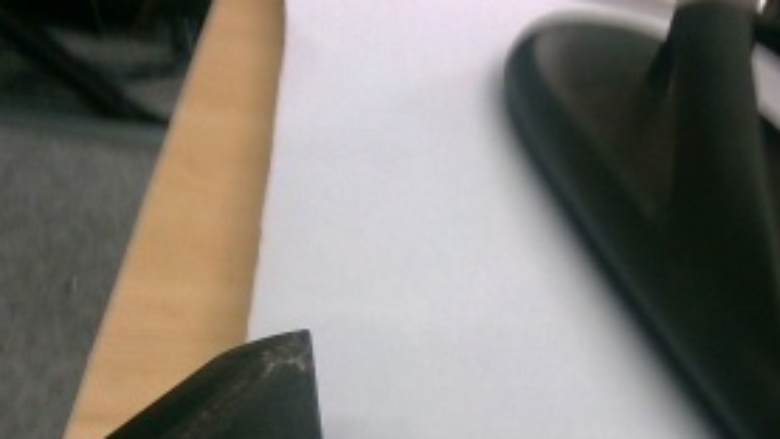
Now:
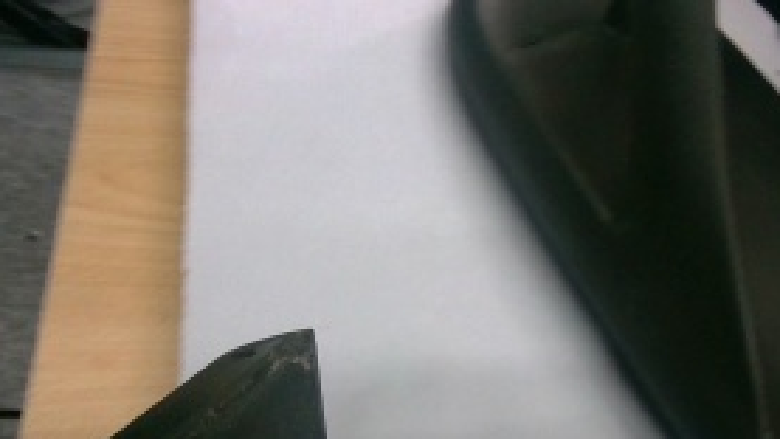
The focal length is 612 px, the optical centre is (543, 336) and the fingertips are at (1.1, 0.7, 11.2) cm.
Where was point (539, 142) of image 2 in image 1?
[590, 156]
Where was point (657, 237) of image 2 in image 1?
[701, 226]
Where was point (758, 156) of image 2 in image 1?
out of view
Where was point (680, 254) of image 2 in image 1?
[722, 238]
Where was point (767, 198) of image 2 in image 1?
out of view
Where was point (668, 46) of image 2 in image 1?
[710, 74]
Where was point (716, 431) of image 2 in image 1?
[753, 402]
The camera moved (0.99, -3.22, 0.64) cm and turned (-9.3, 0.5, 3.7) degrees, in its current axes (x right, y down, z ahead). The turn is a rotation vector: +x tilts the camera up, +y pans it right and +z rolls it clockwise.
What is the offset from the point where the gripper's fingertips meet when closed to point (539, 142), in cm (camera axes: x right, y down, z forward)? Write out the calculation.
Match in image 1: (590, 156)
Lens distortion: small
Corrected for the turn = (590, 156) rotated by (9.3, -0.5, -3.7) degrees = (572, 39)
Disparity in y = 39 - 142 = -103 px
Pixels from centre = 39 - 336 = -297 px
Depth = (focal length * move down - pixels from centre * move ahead) / disparity = (612 * (-3.22) - (-297) * 0.64) / (-103) = (-1970.64 - (-190.08)) / (-103) = -1780.56 / (-103) = 17.3 cm
Right of the camera = (x - centre x) * depth / focal length = (539 - 543) * 17.3 / 612 = -0.1 cm
Down from the camera = (y - centre y) * depth / focal length = (142 - 336) * 17.3 / 612 = -5.5 cm
From the fingertips = (right, down, depth) - fingertips = (-0.1, -5.5, 17.3) - (1.1, 0.7, 11.2) = (-1.2, -6.2, 6.1) cm
Would the fingertips close on that exact spot? no
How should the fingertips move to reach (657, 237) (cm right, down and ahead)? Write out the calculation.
Match in image 1: (701, 226)
Lens distortion: small
Corrected for the turn = (701, 226) rotated by (9.3, -0.5, -3.7) degrees = (691, 109)
Disparity in y = 109 - 237 = -128 px
Pixels from centre = 109 - 336 = -227 px
Depth = (focal length * move down - pixels from centre * move ahead) / disparity = (612 * (-3.22) - (-227) * 0.64) / (-128) = (-1970.64 - (-145.28)) / (-128) = -1825.36 / (-128) = 14.3 cm
Right of the camera = (x - centre x) * depth / focal length = (657 - 543) * 14.3 / 612 = 2.7 cm
Down from the camera = (y - centre y) * depth / focal length = (237 - 336) * 14.3 / 612 = -2.3 cm
From the fingertips = (right, down, depth) - fingertips = (2.7, -2.3, 14.3) - (1.1, 0.7, 11.2) = (1.6, -3.0, 3.1) cm
Would the fingertips close on that exact spot? no
